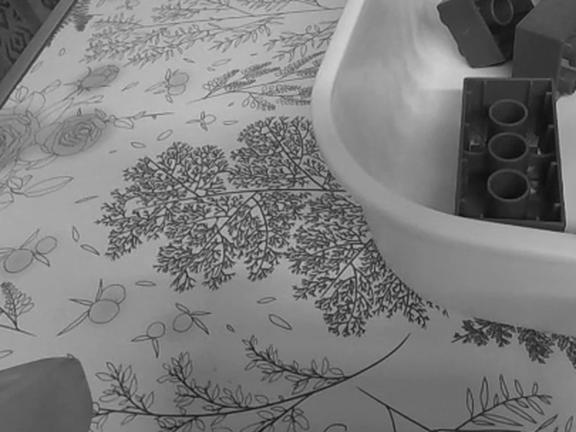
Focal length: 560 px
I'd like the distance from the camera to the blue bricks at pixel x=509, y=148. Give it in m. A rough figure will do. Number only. 0.18
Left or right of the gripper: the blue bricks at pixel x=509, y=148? right
